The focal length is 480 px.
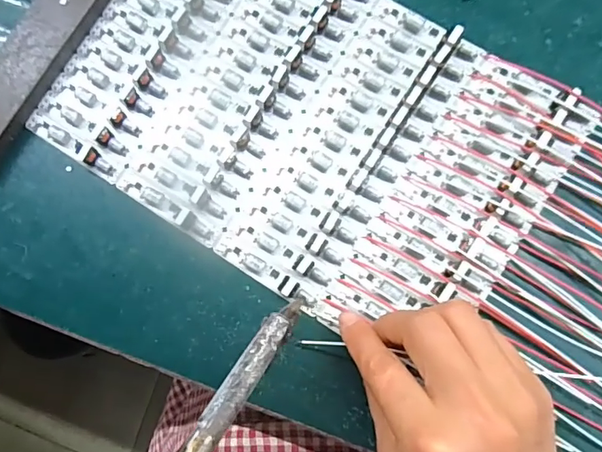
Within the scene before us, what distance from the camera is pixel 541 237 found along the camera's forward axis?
0.31 m

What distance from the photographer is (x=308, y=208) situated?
0.30 m

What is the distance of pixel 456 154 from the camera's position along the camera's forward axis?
0.31 m

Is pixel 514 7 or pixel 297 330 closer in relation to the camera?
pixel 297 330

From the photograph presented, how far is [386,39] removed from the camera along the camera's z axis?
12.62 inches

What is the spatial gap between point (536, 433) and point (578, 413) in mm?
92

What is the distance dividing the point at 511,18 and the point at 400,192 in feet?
0.43

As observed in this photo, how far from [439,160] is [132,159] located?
0.19 meters

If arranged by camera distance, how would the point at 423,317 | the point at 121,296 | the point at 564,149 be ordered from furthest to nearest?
the point at 564,149 > the point at 121,296 > the point at 423,317

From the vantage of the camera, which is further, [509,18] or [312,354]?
[509,18]

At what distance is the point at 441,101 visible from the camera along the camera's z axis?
315 mm

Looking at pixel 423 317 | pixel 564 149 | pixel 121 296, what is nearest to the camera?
pixel 423 317

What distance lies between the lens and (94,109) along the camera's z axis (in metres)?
0.29

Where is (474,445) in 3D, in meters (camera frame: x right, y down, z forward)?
(0.066, 0.087, 0.197)

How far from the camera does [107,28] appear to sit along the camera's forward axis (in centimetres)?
30.5

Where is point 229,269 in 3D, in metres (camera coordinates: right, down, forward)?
(-0.045, 0.027, 0.286)

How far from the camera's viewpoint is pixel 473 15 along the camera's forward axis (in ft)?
1.08

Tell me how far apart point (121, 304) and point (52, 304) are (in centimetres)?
4.5

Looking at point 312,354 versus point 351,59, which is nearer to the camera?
point 312,354

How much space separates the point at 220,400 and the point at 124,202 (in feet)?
0.49

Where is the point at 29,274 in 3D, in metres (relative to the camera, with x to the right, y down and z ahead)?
(-0.173, 0.031, 0.278)

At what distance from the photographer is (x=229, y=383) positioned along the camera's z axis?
0.658 feet
